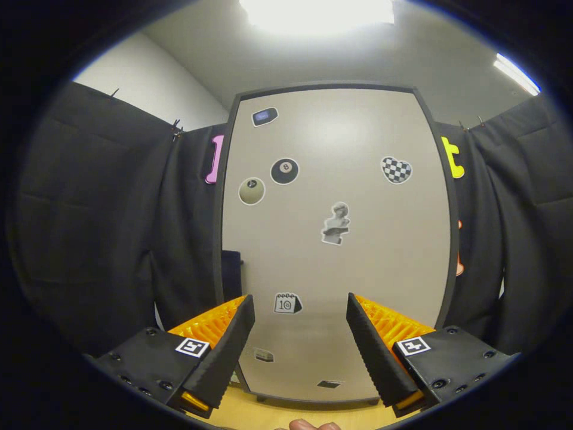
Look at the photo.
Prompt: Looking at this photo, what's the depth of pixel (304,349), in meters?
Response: 0.244 m

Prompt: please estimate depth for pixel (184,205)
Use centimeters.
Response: 118.1 cm

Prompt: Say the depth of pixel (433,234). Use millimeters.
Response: 217 mm

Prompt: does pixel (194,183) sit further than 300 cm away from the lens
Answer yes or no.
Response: no

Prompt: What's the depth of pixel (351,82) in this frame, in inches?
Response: 11.3 in

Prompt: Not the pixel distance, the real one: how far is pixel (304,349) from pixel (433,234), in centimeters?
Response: 29.4 cm

